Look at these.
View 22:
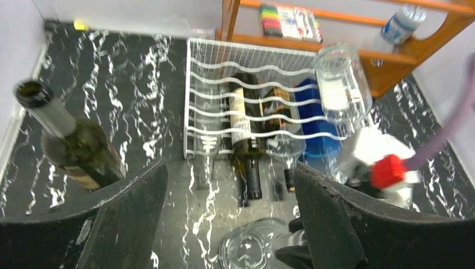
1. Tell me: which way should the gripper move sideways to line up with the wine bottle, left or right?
left
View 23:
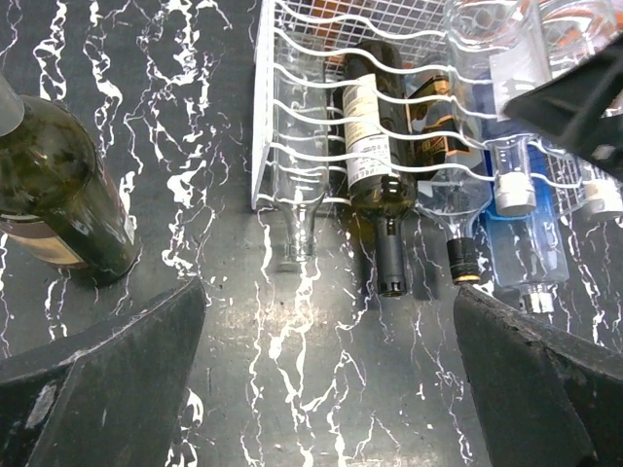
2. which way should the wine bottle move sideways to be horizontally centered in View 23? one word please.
right
